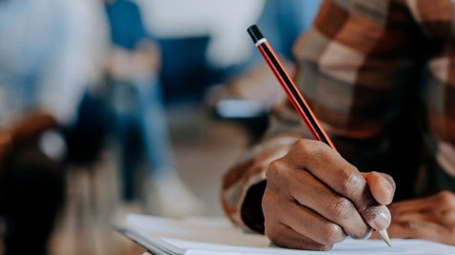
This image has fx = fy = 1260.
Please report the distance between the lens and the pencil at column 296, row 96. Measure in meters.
~0.92 m
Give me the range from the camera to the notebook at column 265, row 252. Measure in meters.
~0.83 m
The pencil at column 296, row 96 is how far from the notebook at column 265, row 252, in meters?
~0.14 m
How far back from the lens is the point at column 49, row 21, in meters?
~2.91 m
